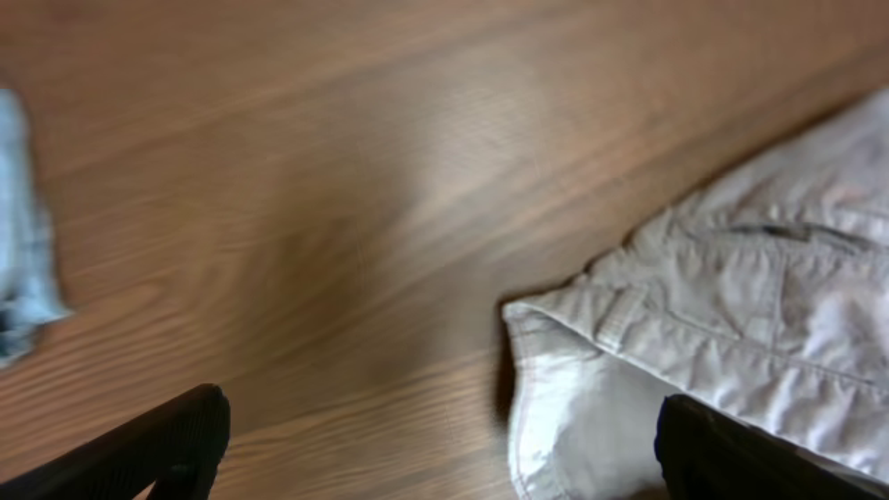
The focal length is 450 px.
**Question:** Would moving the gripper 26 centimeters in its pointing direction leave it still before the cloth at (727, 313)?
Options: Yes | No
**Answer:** No

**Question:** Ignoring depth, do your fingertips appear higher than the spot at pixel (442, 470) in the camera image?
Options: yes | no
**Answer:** yes

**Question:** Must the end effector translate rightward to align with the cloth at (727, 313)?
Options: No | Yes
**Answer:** Yes

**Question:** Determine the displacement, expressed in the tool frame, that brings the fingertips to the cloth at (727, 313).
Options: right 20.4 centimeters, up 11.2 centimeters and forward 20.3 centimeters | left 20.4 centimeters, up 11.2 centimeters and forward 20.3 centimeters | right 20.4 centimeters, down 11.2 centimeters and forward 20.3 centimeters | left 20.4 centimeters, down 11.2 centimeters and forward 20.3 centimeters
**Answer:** right 20.4 centimeters, down 11.2 centimeters and forward 20.3 centimeters

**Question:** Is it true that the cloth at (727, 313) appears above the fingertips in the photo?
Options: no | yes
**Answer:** yes

